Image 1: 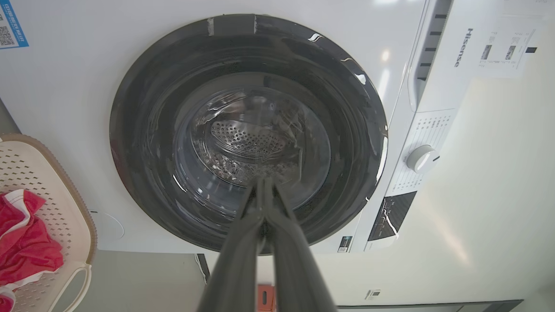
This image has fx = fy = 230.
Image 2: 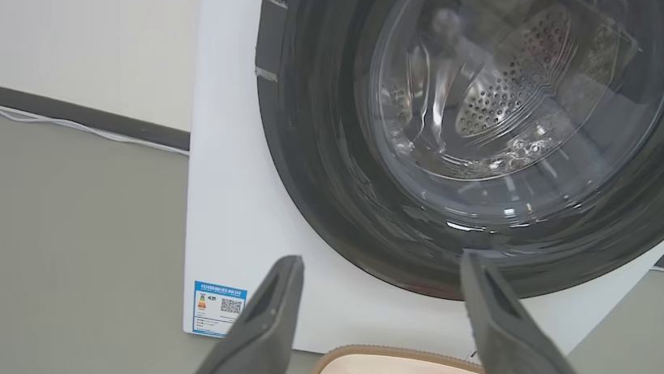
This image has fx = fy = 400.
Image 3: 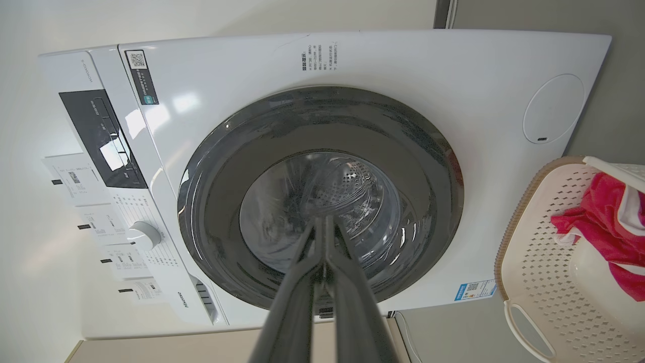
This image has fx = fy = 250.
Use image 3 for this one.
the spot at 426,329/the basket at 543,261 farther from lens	spot at 426,329
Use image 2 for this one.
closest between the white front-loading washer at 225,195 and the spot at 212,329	white front-loading washer at 225,195
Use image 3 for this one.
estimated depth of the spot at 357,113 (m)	0.324
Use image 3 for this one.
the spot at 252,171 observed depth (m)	0.368
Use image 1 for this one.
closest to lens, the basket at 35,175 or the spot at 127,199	basket at 35,175
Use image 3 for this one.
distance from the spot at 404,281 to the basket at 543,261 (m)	0.253
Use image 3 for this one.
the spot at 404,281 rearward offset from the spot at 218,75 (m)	0.183
